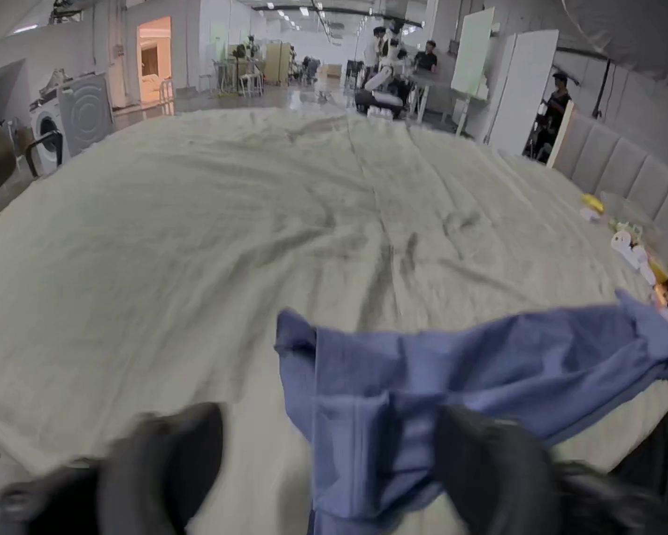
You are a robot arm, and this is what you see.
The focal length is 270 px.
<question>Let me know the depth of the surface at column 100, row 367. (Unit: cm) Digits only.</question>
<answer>14.7</answer>
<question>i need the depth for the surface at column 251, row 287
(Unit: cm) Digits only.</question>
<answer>22.7</answer>
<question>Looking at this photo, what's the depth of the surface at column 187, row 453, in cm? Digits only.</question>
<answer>6.0</answer>
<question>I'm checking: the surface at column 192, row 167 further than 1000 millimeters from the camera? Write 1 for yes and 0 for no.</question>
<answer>0</answer>
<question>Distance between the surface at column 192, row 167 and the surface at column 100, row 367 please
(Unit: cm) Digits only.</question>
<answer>37.0</answer>
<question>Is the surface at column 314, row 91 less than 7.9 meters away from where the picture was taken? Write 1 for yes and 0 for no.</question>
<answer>1</answer>
